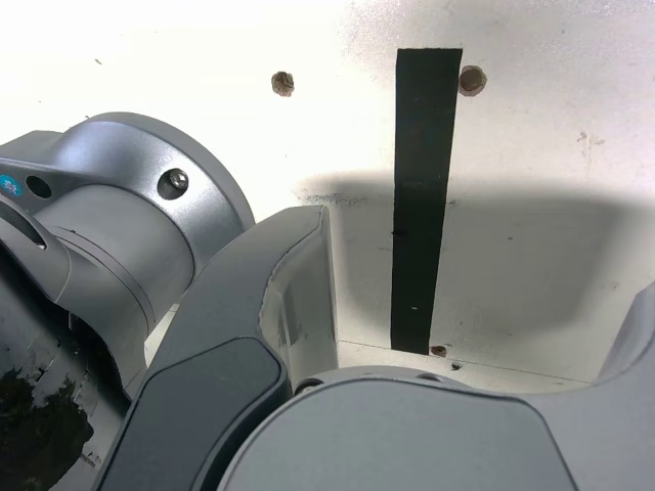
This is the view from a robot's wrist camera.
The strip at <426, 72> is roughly 2.0 cm across.
